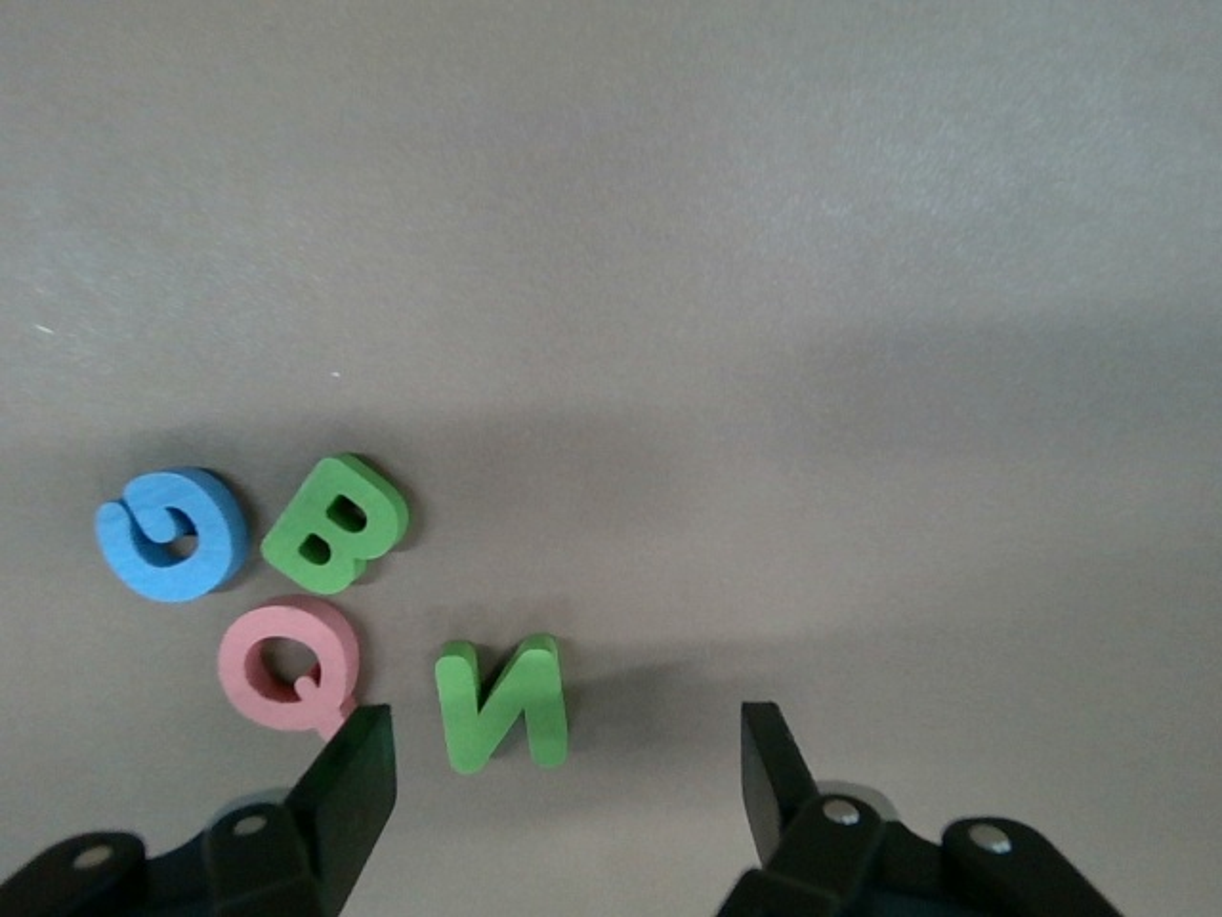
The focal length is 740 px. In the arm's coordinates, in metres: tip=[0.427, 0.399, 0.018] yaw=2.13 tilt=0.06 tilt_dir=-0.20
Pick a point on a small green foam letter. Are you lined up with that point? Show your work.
Small green foam letter: pixel (527, 688)
Going straight down, the gripper lands at: (575, 683)
Gap right in the image ≈ -0.011 m
Gap up in the image ≈ 0.003 m
Image right, in the arm's axes = (cos(yaw), sin(yaw)) = (cos(2.13), sin(2.13)) = (-0.531, 0.848)
Image up, in the arm's axes = (-sin(yaw), cos(yaw)) = (-0.848, -0.531)
Move = gap right × image right + gap up × image up = -0.011 × (-0.531, 0.848) + 0.003 × (-0.848, -0.531) = (0.003, -0.011) m
Target = tip + move = (0.427, 0.399) + (0.003, -0.011) = (0.430, 0.388) m
Length of the move = √(0.003² + (-0.011)²) = 0.011 m
Lined up (within 0.02 m)? 0.011 < 0.02, so yes
